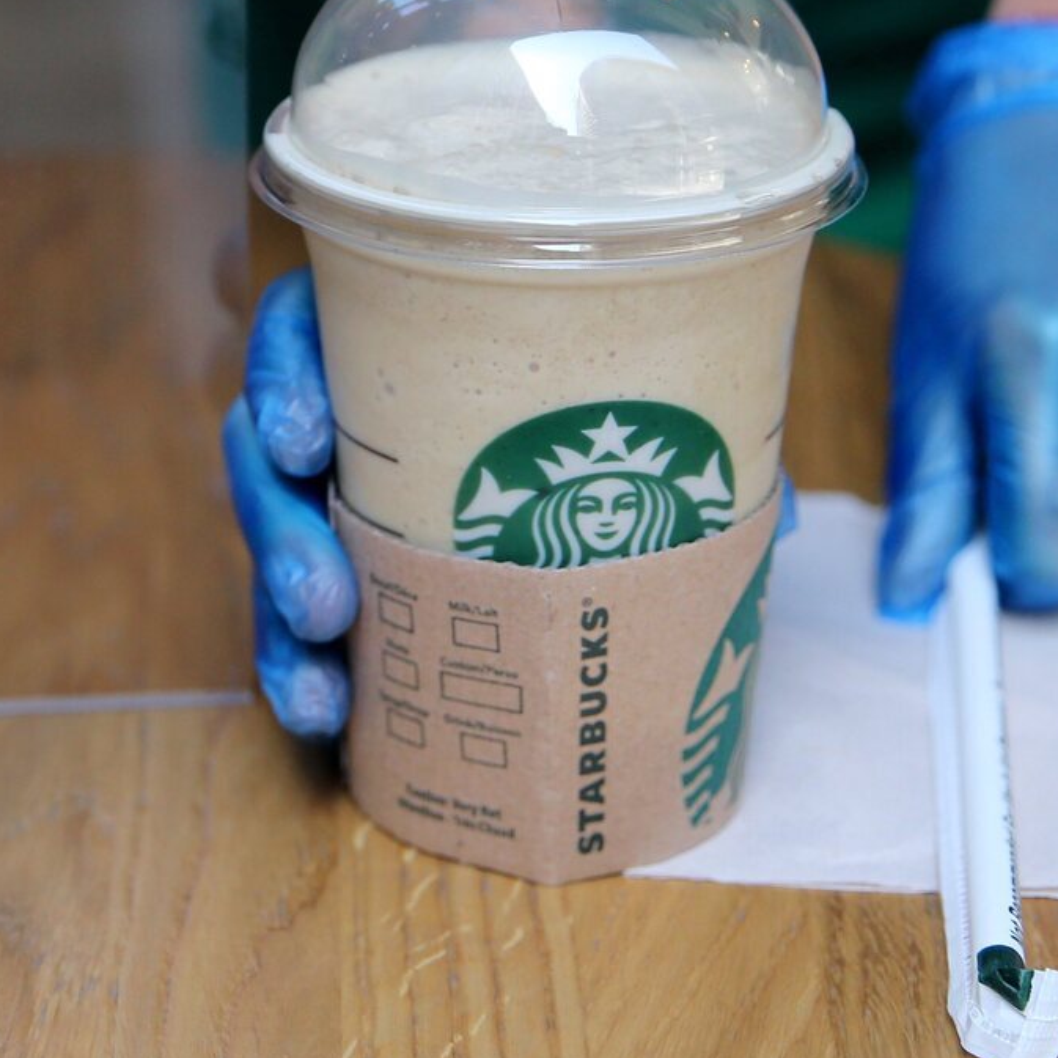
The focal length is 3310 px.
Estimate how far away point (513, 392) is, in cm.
52.3
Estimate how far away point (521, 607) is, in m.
0.534
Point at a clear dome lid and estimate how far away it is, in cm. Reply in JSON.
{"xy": [560, 93], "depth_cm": 52.4}
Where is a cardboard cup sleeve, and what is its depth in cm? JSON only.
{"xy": [555, 697], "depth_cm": 53.9}
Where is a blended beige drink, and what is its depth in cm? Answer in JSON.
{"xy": [558, 228], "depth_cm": 50.3}
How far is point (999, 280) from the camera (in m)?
0.641
